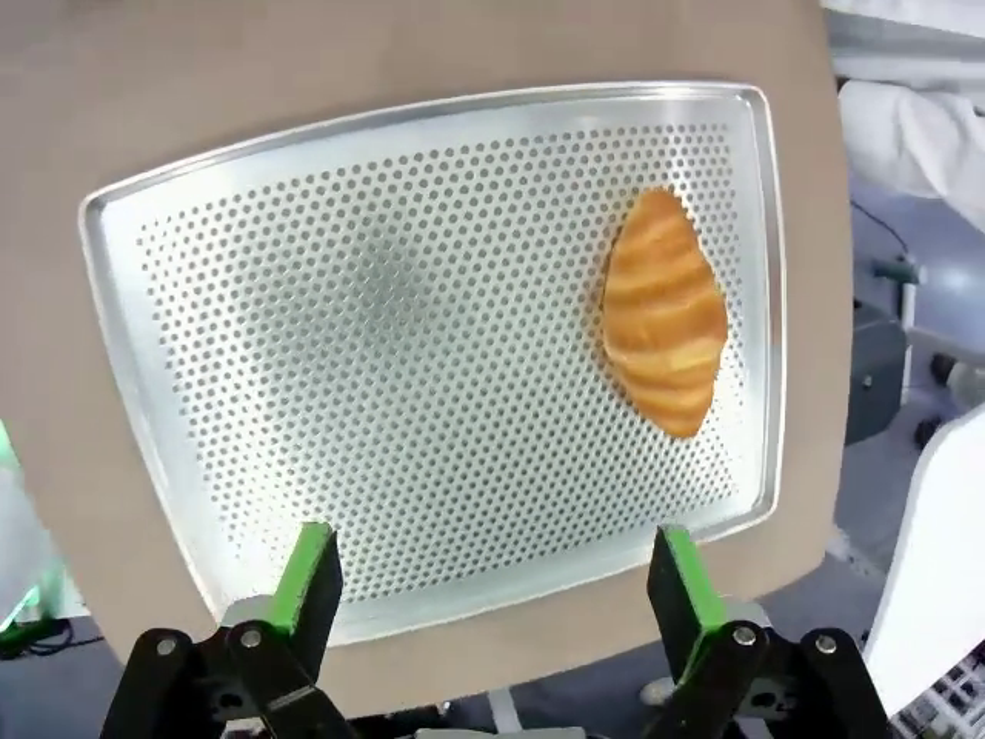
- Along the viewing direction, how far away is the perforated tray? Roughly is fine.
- 30 cm.
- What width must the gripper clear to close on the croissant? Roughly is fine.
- 7 cm.
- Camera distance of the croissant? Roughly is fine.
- 28 cm.
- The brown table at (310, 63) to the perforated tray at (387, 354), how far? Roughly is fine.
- 16 cm.
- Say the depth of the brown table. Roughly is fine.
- 25 cm.
